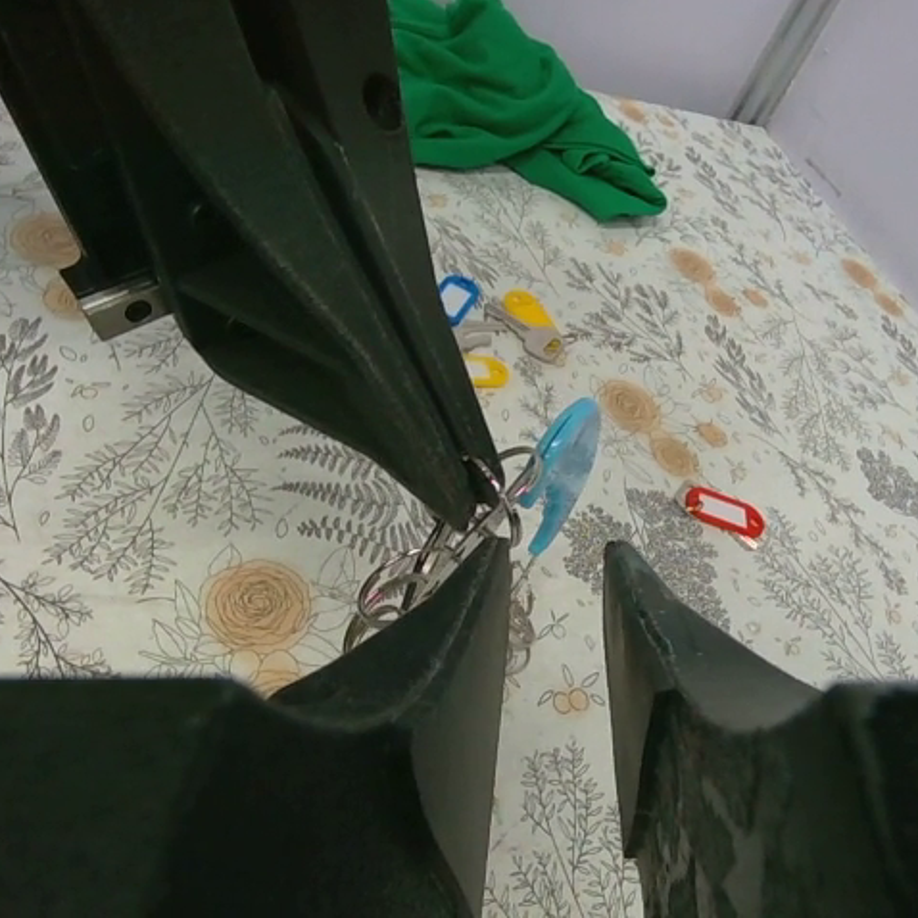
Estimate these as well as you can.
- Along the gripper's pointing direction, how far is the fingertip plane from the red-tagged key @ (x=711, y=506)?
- 166 mm
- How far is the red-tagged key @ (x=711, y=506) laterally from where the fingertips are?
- 84 mm right
